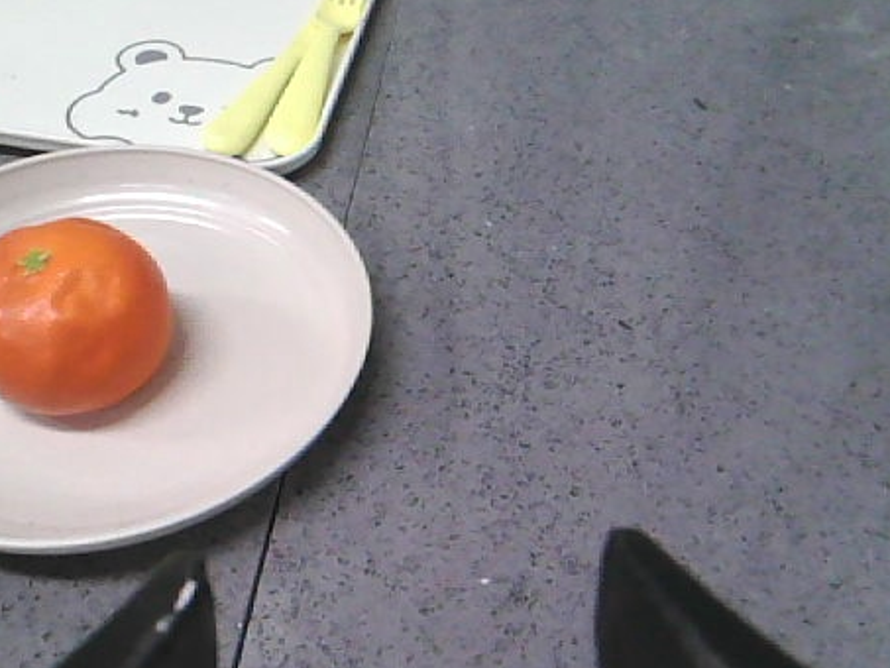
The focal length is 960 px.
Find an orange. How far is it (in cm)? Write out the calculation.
Pixel: (63, 321)
Edge pixels: (44, 222), (82, 411)
Span in the image = sqrt((82 - 44)^2 + (411 - 222)^2) = 193 px
Physical span ≈ 7.0 cm
Distance from the camera = focal length * physical span / span in the image = 960 * 7.0 / 193 = 34.8 cm
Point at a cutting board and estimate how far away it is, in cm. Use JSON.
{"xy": [81, 22], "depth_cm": 55.1}
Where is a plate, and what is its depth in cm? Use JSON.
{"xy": [266, 274], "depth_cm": 40.1}
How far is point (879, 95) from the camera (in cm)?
51.4
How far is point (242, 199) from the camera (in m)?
0.423
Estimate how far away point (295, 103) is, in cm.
48.4
